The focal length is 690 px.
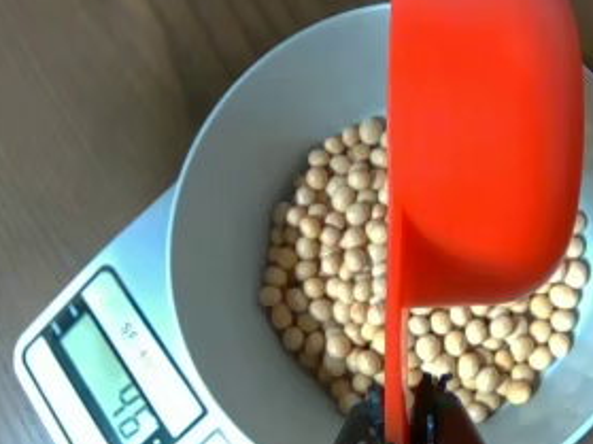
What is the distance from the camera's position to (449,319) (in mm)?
187

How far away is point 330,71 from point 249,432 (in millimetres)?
95

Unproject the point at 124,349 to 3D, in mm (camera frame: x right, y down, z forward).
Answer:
(-60, 46, 258)

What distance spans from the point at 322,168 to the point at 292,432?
0.249 ft

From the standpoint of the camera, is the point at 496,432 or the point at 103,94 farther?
the point at 103,94

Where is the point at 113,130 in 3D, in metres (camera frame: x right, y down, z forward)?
(-0.075, -0.038, 0.298)

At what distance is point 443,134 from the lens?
0.086 m

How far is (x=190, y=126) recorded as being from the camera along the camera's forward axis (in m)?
0.286

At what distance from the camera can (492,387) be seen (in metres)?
0.180

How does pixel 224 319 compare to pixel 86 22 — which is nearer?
pixel 224 319

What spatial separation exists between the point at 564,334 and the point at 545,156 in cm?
10.8

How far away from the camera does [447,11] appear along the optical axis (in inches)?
3.54

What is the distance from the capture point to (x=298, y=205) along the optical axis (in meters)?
0.207

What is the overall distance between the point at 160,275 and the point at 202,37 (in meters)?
0.102

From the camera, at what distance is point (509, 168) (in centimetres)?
8.5

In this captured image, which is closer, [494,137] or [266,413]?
[494,137]

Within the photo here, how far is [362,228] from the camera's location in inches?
7.81

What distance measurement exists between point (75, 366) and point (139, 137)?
0.094m

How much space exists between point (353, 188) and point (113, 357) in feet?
0.381

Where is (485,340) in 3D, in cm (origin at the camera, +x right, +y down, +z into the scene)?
(5.2, 3.3, 18.5)

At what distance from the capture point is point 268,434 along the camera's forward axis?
0.171m

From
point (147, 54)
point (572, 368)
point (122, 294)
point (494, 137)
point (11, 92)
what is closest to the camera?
point (494, 137)

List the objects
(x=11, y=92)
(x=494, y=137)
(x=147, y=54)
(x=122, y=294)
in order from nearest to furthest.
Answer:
(x=494, y=137) → (x=122, y=294) → (x=147, y=54) → (x=11, y=92)
